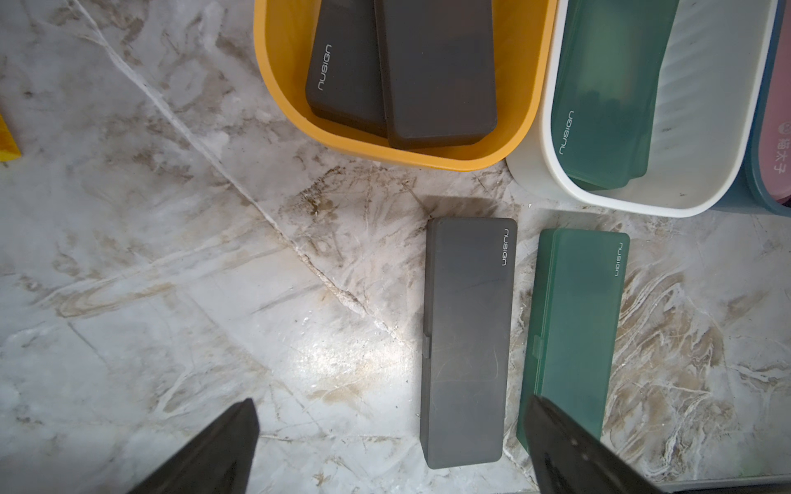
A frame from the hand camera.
Q: How wide is the black pencil case seen at x=466, y=342 where the fingers would close on it?
A: 0.072 metres.
Q: So how long's the black pencil case seen at x=466, y=342?
A: 0.191 metres.
Q: Next, the distance between the black pencil case seen at x=466, y=342 and the green pencil case seen at x=573, y=334.
A: 0.097 metres.
